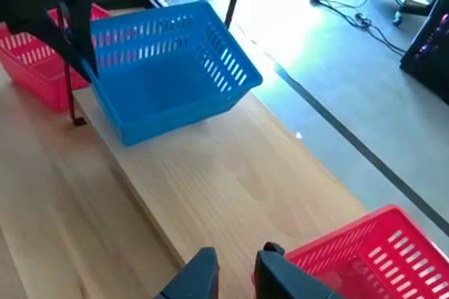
To spot the red basket at pixel (387, 276) near the end of an edge-to-edge sweep of the photo, should the sweep begin at the right or left edge?
=> left
If the red basket at pixel (387, 276) were shoved to the left across the picture, would it head toward the edge or the middle?
=> the middle
